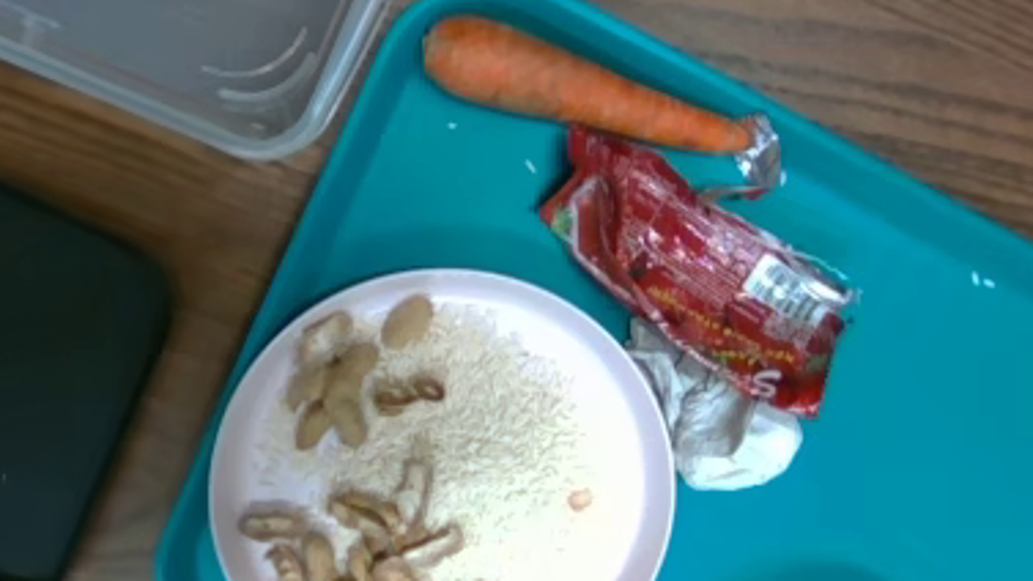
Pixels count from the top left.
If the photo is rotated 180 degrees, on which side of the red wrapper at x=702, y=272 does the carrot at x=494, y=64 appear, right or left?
right
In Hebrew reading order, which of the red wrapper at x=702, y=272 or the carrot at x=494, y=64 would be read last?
the carrot
